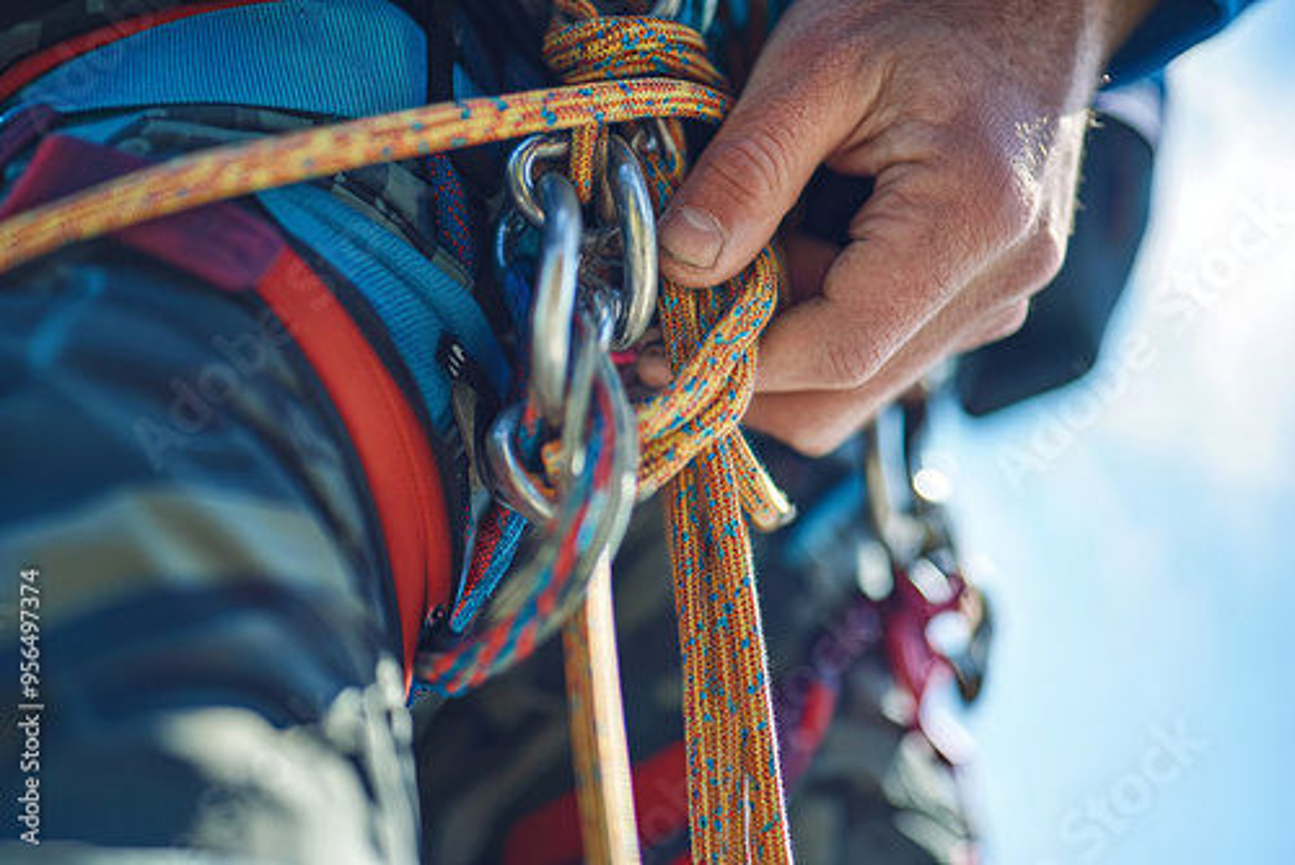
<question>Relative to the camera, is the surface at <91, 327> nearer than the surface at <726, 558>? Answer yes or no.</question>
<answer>Yes.</answer>
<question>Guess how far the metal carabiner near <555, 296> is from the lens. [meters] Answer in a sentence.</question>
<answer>In this image, the depth of the metal carabiner near <555, 296> is roughly 0.444 m.</answer>
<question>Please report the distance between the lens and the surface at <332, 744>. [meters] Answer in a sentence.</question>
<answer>Along the camera's viewing axis, the surface at <332, 744> is 0.388 m out.</answer>
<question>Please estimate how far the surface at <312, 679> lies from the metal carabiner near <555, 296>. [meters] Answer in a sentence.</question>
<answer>Measured point to point, the surface at <312, 679> and the metal carabiner near <555, 296> are 0.134 m apart.</answer>
